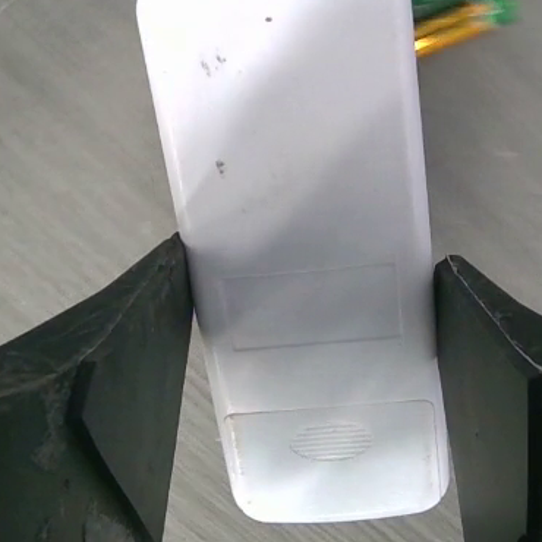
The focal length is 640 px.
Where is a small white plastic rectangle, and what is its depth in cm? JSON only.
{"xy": [277, 24], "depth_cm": 12.1}
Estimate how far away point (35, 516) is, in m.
0.07
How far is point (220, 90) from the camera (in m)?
0.12
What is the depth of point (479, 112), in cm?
19.5
